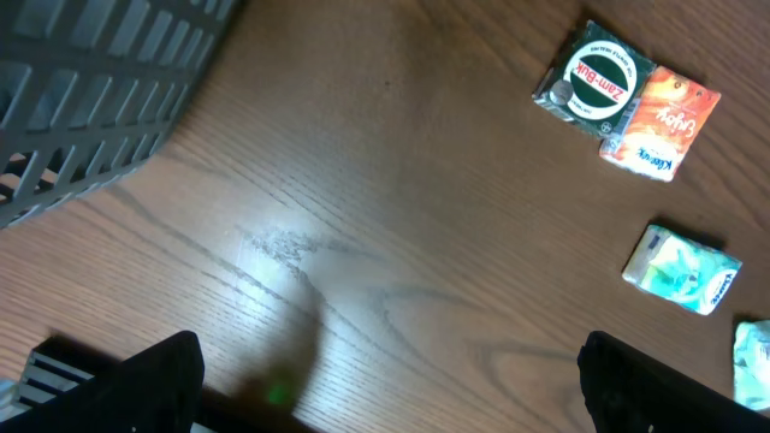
In the hand cam, gripper up or down to aim squarely at the grey basket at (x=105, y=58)?
Up.
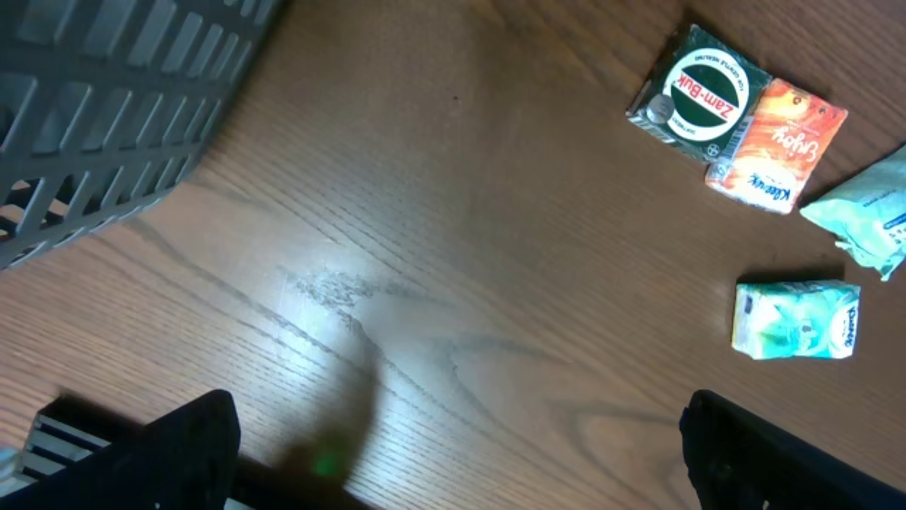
In the hand cam, gripper up or down to aim squarely at the orange box at (x=794, y=121)?
Up.
